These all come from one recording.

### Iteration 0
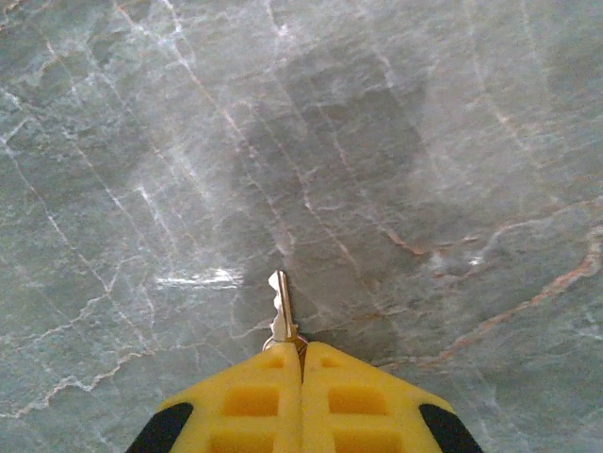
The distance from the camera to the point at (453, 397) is 9 cm.
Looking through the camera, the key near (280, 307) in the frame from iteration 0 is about 9 cm away.

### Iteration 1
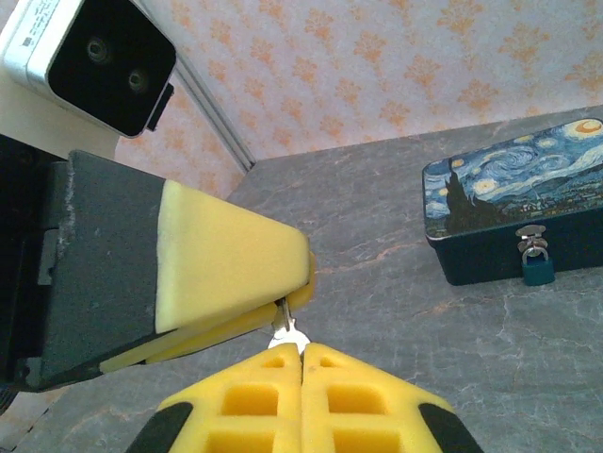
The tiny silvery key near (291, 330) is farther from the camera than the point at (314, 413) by 4 cm.
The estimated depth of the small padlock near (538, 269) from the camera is 33 cm.
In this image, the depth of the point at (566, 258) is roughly 33 cm.

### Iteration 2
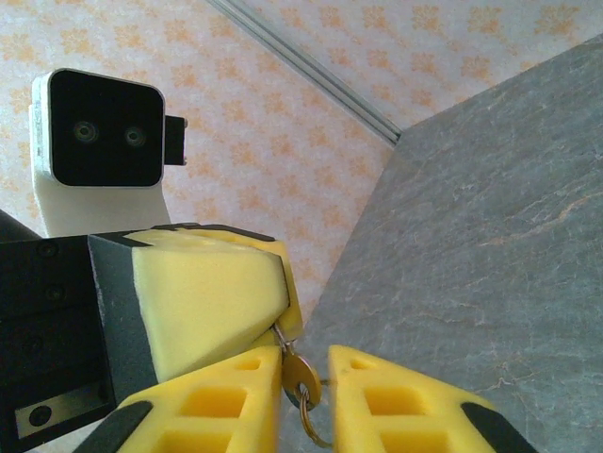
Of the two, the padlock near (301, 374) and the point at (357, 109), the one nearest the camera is the padlock near (301, 374).
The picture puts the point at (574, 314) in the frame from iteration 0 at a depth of 8 cm.
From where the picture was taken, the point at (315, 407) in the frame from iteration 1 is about 6 cm away.

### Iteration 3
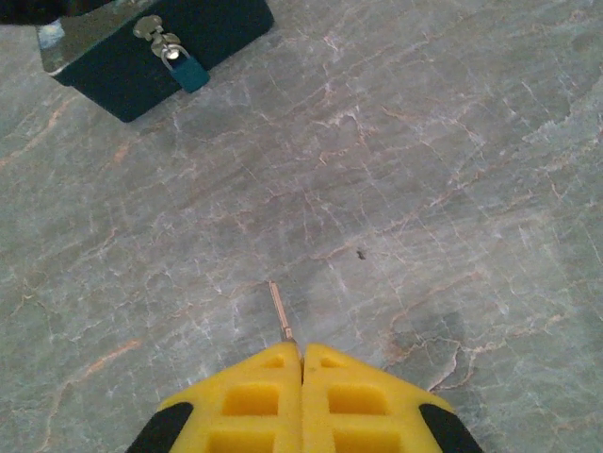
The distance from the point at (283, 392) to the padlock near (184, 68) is 30 cm.
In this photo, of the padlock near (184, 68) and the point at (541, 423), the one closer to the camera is the point at (541, 423).
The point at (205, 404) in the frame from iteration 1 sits 6 cm from the camera.
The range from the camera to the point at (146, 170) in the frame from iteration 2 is 16 cm.
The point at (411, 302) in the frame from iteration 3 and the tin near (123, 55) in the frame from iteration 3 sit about 27 cm from each other.
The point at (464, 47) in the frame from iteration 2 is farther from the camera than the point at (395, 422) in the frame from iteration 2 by 56 cm.
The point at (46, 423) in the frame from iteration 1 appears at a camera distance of 55 cm.
